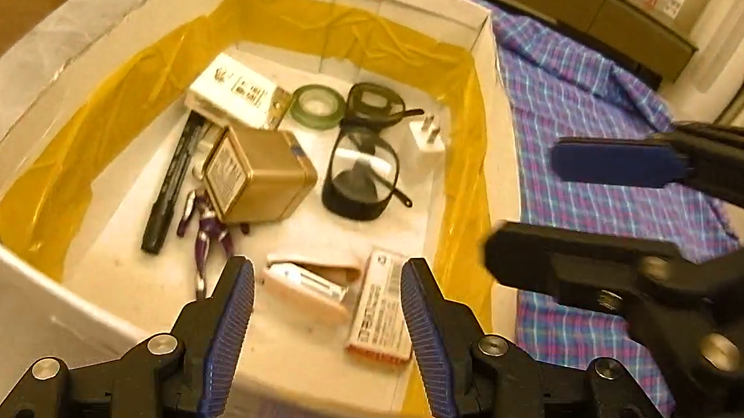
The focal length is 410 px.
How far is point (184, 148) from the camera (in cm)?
28.4
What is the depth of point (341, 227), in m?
0.28
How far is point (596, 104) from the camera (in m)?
0.47
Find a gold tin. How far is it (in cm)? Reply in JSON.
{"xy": [257, 173], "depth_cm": 22.2}
